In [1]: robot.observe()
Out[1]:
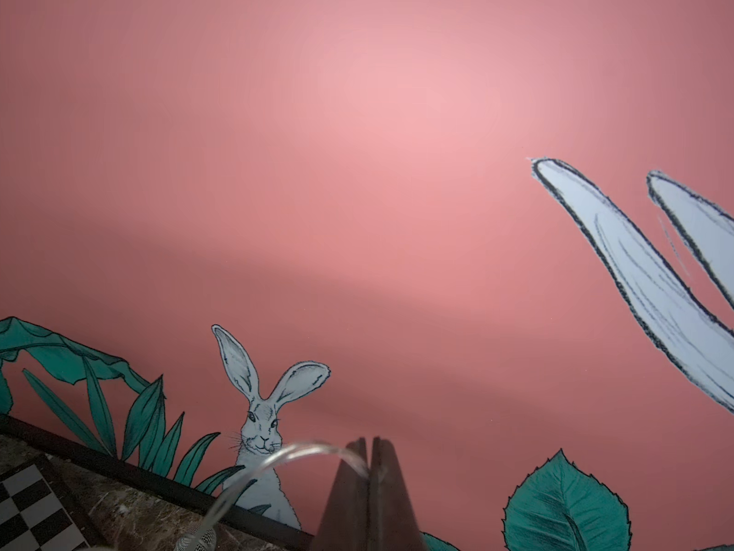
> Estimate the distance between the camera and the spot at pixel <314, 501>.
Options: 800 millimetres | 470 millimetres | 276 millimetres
470 millimetres
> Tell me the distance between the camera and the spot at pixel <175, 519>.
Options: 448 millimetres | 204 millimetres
448 millimetres
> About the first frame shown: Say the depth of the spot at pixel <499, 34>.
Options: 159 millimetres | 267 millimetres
267 millimetres
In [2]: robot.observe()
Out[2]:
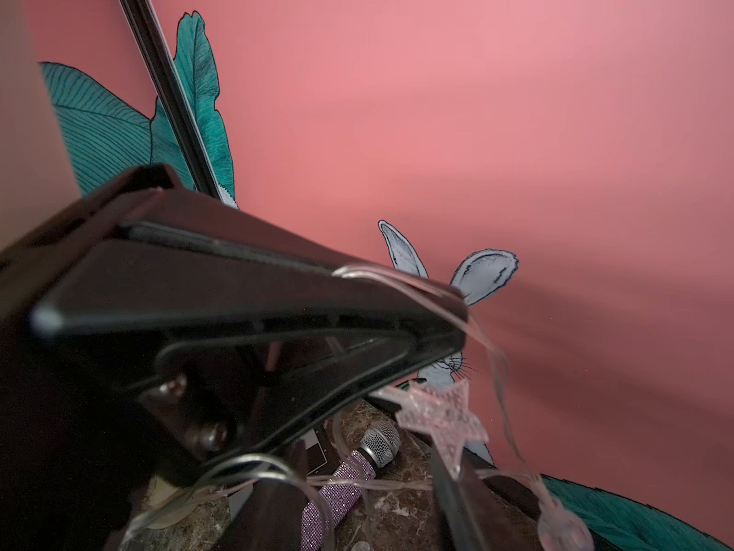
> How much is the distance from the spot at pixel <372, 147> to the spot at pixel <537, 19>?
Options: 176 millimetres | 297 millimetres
176 millimetres
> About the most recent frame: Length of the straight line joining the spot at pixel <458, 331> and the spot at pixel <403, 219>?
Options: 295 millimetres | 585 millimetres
295 millimetres
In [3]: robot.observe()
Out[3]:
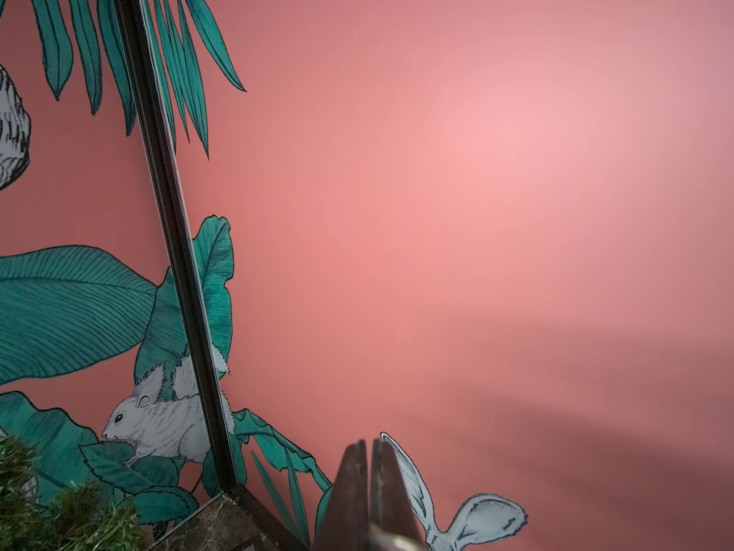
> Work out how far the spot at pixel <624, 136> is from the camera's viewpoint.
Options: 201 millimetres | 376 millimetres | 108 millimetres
201 millimetres
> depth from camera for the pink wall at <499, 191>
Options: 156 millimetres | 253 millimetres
253 millimetres
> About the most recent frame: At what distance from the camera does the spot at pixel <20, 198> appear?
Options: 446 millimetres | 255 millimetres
446 millimetres
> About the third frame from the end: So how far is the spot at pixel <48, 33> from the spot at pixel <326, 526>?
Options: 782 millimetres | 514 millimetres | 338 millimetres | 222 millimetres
514 millimetres
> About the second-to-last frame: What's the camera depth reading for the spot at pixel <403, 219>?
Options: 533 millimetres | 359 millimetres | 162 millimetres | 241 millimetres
359 millimetres
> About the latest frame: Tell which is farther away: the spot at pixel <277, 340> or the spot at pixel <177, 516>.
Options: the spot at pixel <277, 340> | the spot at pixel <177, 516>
the spot at pixel <177, 516>
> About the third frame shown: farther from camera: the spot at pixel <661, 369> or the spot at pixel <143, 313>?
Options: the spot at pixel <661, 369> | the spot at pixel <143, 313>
the spot at pixel <143, 313>
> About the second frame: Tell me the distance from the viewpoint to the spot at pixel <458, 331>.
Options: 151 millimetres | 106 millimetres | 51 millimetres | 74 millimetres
74 millimetres
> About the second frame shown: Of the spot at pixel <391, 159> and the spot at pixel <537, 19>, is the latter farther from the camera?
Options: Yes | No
No
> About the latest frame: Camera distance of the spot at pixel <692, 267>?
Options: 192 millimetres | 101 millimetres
192 millimetres
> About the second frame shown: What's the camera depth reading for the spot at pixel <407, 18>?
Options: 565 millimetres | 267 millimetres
267 millimetres
